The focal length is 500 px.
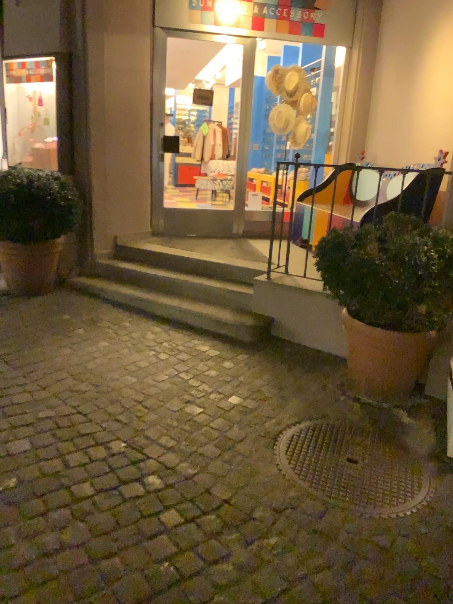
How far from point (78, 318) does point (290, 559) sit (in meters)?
2.52

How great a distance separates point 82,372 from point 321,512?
5.28ft

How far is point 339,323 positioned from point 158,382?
1.11 m

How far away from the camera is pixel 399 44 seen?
4.73 metres

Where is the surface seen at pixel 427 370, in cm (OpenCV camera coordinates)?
(115, 43, 288)

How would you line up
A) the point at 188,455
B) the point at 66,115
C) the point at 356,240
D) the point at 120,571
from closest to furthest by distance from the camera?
the point at 120,571, the point at 188,455, the point at 356,240, the point at 66,115

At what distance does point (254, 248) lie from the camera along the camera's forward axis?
497 centimetres

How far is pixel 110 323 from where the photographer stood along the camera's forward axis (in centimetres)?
372

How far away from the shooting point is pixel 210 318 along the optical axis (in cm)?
383

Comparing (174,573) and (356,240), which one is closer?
(174,573)

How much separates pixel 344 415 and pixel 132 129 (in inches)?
132

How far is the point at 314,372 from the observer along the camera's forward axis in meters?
3.25

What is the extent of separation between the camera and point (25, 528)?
1777mm

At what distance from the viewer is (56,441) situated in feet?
7.53

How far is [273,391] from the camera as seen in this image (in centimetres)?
295

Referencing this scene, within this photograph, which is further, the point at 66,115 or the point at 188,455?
the point at 66,115

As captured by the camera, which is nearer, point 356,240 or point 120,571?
point 120,571

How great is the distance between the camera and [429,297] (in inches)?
102

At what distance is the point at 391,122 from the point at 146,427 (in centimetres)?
388

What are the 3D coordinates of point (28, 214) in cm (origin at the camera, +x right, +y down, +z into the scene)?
(-149, -61, 381)

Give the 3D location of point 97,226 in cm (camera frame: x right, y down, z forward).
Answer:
(-121, -64, 471)

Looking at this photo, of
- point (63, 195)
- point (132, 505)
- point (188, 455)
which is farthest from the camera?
point (63, 195)

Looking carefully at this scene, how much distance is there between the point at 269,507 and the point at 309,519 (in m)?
0.16
